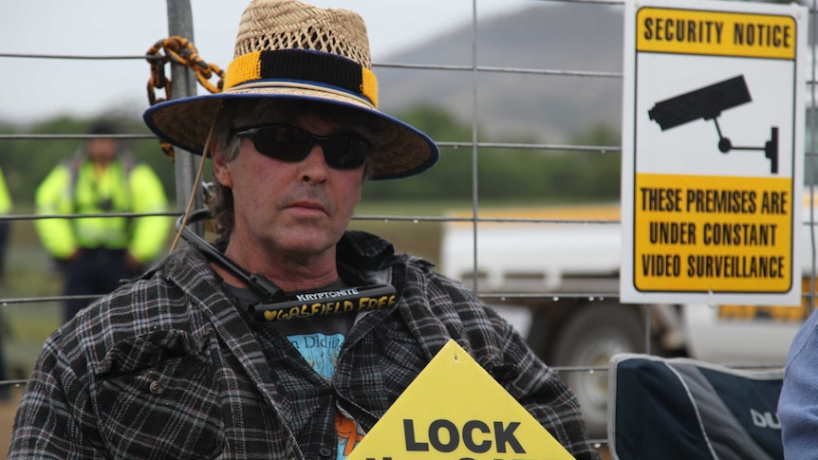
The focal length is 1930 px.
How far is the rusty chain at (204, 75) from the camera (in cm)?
482.8
